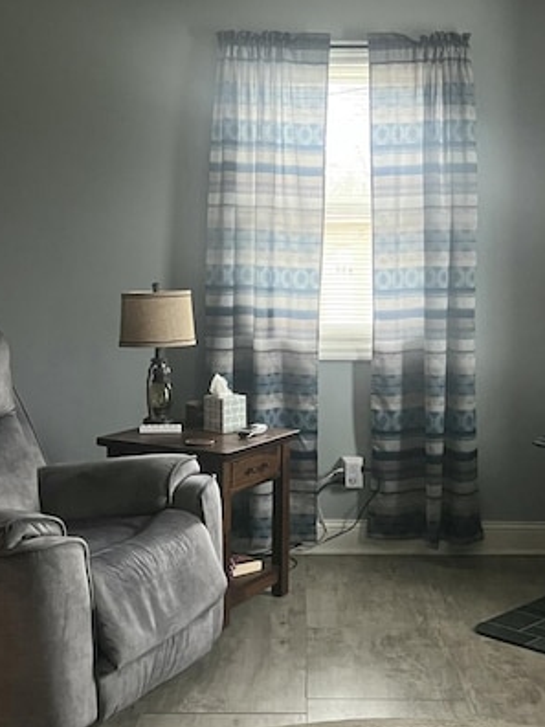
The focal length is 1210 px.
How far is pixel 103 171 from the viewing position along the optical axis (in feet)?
16.3

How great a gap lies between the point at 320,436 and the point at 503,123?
4.93ft

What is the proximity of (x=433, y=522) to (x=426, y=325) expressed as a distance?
2.63 feet

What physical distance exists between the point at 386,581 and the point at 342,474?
529 mm

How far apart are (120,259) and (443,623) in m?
1.96

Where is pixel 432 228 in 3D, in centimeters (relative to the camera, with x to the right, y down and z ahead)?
(65, -55, 488)

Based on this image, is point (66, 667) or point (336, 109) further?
point (336, 109)

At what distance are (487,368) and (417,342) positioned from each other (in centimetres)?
33

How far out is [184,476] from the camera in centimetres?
400

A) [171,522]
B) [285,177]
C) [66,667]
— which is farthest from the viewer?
[285,177]

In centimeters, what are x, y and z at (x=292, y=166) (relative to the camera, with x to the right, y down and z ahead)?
(8, -80, 487)

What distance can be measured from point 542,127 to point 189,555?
94.8 inches

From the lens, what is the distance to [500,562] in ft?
16.3

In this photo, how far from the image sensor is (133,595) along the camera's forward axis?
3377 millimetres

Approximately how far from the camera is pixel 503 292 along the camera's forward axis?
5008 millimetres

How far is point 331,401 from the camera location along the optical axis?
5085 mm

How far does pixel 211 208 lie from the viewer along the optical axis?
4887 millimetres

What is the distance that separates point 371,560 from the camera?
500 centimetres

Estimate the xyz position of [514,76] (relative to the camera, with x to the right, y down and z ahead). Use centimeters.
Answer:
(100, -118, 492)

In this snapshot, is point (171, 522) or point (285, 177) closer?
point (171, 522)

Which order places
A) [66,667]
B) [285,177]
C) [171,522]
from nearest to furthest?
[66,667] < [171,522] < [285,177]

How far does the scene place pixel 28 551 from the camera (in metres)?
3.13

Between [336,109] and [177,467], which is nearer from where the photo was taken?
[177,467]
